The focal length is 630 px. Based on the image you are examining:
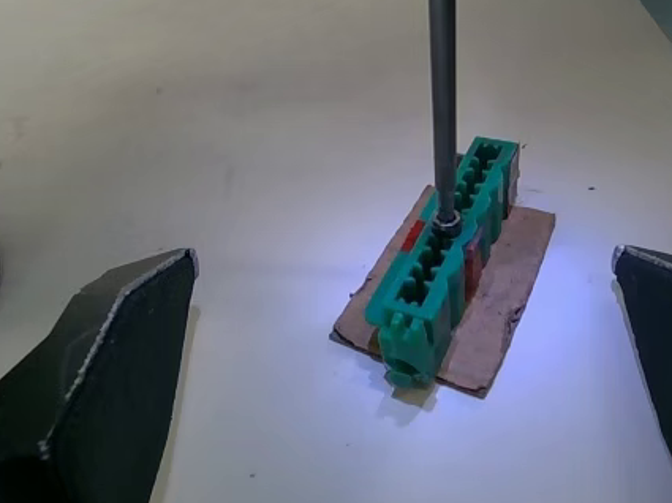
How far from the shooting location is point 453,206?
98mm

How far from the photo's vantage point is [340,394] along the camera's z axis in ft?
0.326

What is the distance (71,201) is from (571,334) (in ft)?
0.349

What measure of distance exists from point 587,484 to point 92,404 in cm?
6.5

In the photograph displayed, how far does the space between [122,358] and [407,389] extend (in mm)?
44

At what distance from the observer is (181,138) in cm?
14.9

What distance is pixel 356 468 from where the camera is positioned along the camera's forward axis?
91 mm

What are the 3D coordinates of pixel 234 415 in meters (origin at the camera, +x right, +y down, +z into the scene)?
(-0.016, 0.025, 0.099)

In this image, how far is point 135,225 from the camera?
131mm

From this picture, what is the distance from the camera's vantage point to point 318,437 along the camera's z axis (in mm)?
95

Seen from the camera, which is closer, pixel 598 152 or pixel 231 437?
pixel 231 437

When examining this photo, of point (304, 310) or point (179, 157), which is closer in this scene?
point (304, 310)

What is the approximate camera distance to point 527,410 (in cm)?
9.4

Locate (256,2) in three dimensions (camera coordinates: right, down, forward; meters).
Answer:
(-0.025, -0.079, 0.195)

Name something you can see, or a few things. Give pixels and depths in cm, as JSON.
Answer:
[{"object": "green-and-red block", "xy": [441, 257], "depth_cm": 9.8}]

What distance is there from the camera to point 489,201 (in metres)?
0.104

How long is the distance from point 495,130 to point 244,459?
8.8 cm

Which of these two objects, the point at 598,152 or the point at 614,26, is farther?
the point at 614,26
